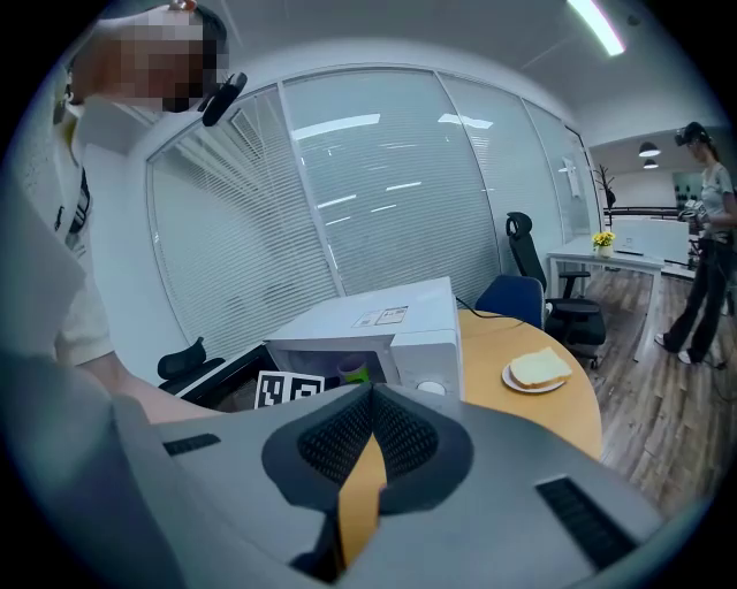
**Question:** Judging from the image, how far is the point at <507, 243> from the point at <249, 274>? Answer in meters. Format: JSON
**Answer:** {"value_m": 1.711}

**Question:** Camera-wise, the point at <507, 243> or the point at <392, 194>, which is closer? Format: JSON
**Answer:** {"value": "point at <392, 194>"}

**Question:** the depth at the point at <413, 176>? Answer in meters. Format: JSON
**Answer:** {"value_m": 0.870}

**Question:** Let me check the distance from the point at <293, 158> to the point at <413, 176>. Answer in meters. Format: JSON
**Answer:** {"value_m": 0.682}

**Question:** I'd like the distance from the camera to the point at <249, 274>. Answer in meters. Format: JSON
**Answer:** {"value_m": 0.832}

**Question:** What's the distance from my viewpoint to the point at <293, 158>? Answer in meters. Format: JSON
**Answer:** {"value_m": 0.747}

